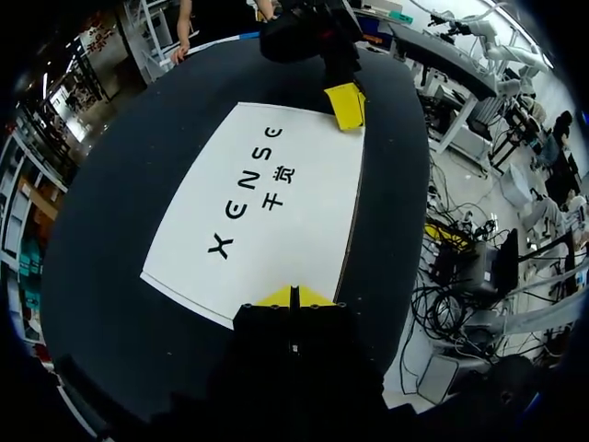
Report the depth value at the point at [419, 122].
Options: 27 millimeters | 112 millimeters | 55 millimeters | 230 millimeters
230 millimeters
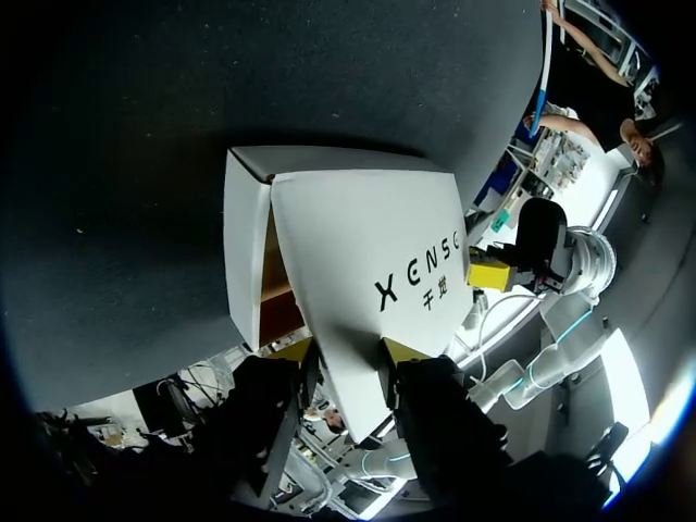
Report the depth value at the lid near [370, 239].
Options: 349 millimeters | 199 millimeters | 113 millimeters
113 millimeters
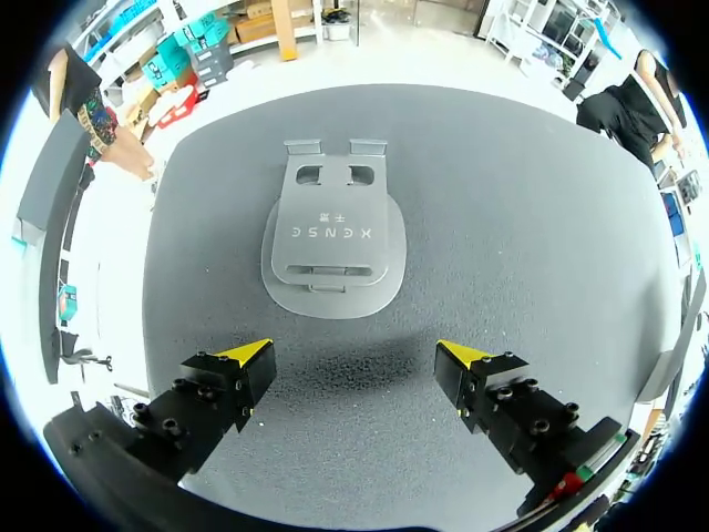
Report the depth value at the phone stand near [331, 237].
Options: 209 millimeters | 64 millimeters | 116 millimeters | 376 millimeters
116 millimeters
